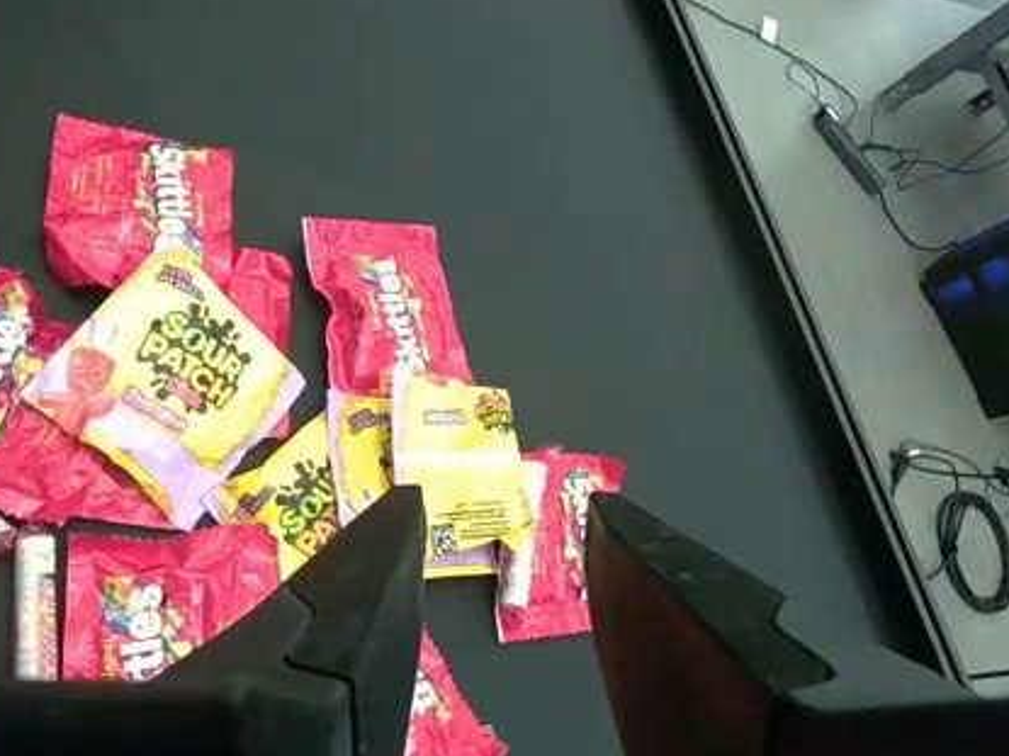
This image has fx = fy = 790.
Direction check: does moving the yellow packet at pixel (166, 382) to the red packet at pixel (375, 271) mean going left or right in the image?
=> right
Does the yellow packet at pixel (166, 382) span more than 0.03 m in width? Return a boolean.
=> true
